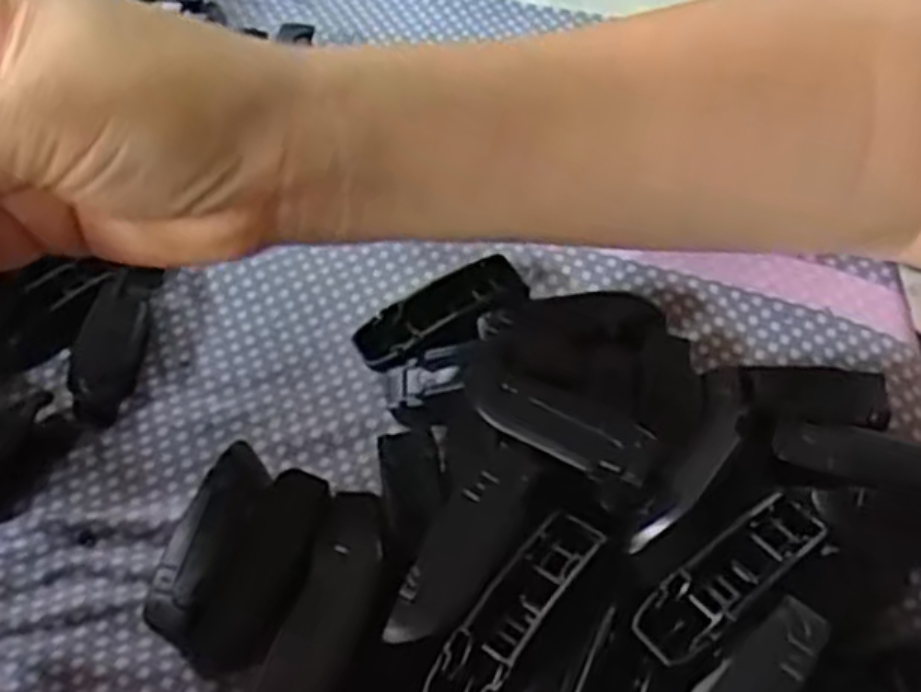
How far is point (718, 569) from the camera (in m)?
0.225
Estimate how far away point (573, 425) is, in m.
0.252
